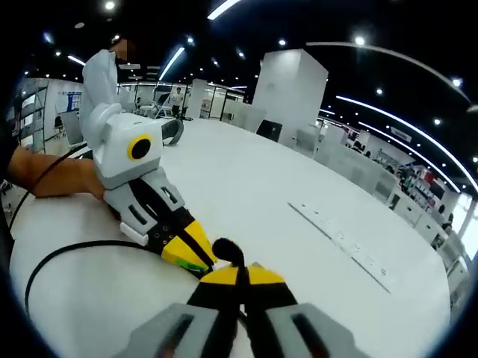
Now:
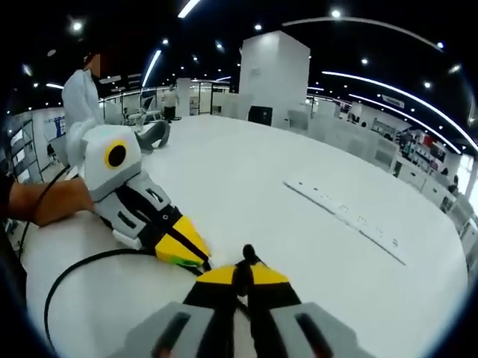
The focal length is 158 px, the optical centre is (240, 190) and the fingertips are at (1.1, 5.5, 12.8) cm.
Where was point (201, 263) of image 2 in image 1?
[205, 269]
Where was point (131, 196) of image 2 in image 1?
[145, 191]
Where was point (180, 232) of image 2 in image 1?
[191, 236]
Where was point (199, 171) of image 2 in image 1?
[209, 178]
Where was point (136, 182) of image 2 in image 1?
[151, 177]
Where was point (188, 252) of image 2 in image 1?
[195, 256]
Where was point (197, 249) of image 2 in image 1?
[205, 255]
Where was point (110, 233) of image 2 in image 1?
[114, 224]
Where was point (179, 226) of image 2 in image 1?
[191, 230]
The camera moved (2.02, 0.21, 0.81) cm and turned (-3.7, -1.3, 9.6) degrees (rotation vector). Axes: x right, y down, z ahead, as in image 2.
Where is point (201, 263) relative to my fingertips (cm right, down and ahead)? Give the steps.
In image 1: (205, 269)
Lens distortion: too large to triangulate
Depth by eye: about 13.9 cm
Right of the camera: about -3.8 cm
Down from the camera: about 7.2 cm
From the fingertips = (right, down, depth) - fingertips = (-3.8, 7.2, 13.9) - (1.1, 5.5, 12.8) = (-4.9, 1.7, 1.1) cm
Is that point where the fingertips would close? maybe
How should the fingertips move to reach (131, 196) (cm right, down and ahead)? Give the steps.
In image 1: (145, 191)
Lens distortion: too large to triangulate
Depth by eye: about 14.7 cm
Right of the camera: about -12.2 cm
Down from the camera: about 0.7 cm
From the fingertips = (right, down, depth) - fingertips = (-12.2, 0.7, 14.7) - (1.1, 5.5, 12.8) = (-13.3, -4.8, 1.9) cm
Is that point where the fingertips would close? no
